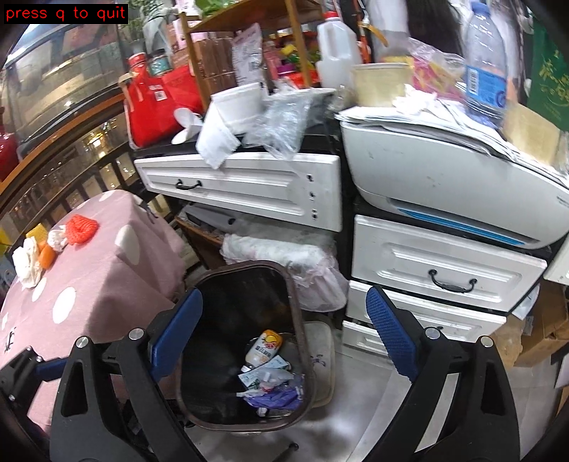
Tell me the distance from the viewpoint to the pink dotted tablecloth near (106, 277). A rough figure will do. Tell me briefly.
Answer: Looks like 21 cm.
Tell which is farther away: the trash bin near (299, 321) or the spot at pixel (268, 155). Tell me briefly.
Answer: Farther: the spot at pixel (268, 155)
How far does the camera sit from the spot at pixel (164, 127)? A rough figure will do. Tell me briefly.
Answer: Looks like 53 cm.
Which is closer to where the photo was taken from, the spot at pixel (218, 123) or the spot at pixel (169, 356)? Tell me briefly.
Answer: The spot at pixel (169, 356) is in front.
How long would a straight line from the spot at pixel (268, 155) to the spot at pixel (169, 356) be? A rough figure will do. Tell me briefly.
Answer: Straight line: 34 cm.
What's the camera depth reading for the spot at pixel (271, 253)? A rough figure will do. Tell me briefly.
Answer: Around 52 cm.
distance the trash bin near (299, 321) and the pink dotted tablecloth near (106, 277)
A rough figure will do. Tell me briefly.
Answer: Straight line: 28 cm.
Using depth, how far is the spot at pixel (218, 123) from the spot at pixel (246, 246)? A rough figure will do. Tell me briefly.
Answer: The distance is about 32 cm.
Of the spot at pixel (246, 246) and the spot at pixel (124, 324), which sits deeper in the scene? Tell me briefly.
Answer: That would be the spot at pixel (246, 246).
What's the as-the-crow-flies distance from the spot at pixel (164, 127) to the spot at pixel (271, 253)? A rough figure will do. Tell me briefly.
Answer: Looks like 49 cm.
